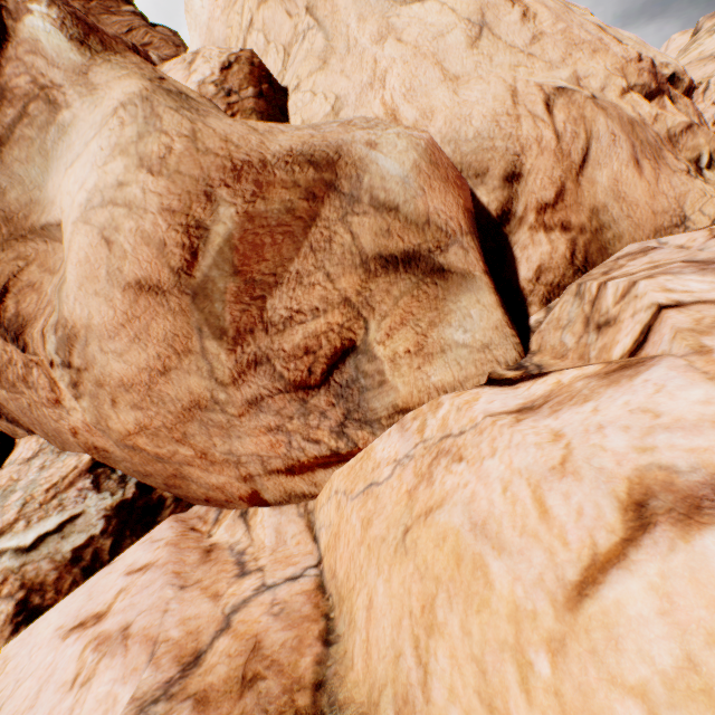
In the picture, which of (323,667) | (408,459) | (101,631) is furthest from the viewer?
(101,631)

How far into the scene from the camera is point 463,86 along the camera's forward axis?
813cm

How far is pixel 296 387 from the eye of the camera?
5484 millimetres

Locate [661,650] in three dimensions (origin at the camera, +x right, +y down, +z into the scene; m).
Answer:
(1.44, 1.39, 1.69)

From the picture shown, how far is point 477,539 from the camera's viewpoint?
282cm

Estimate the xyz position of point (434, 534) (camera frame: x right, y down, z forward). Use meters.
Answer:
(0.69, 1.60, 3.24)

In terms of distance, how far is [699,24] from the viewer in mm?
49500

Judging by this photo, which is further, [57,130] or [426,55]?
[426,55]

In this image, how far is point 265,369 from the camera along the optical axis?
213 inches

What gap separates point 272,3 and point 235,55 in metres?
3.32

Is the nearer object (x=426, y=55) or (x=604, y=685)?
(x=604, y=685)

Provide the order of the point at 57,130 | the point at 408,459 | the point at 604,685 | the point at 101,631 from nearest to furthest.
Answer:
the point at 604,685, the point at 408,459, the point at 101,631, the point at 57,130

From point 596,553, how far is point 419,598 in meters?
1.60

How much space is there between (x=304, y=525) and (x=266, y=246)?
474cm

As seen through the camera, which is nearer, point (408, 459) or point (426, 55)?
point (408, 459)

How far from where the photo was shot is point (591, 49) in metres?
8.97

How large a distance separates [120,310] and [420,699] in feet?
19.0

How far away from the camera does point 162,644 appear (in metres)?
4.38

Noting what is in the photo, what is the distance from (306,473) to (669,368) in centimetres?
509

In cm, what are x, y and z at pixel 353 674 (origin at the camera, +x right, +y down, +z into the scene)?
(-4, 298, 337)

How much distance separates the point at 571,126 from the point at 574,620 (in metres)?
9.04

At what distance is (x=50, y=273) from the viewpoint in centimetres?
633

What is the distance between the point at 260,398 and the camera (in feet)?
18.1
